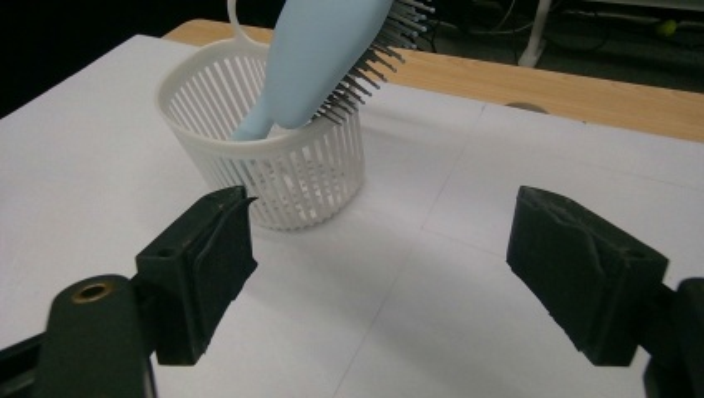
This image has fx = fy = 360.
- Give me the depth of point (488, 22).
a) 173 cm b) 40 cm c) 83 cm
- a
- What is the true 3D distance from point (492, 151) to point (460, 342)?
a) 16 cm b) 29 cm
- a
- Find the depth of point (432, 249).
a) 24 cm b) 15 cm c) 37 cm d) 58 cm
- a
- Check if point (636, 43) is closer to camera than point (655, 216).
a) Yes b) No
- b
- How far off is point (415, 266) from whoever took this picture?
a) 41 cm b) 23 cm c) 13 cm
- b
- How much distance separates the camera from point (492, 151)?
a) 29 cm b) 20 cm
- a
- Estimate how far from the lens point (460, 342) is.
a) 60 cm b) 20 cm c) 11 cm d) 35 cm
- b
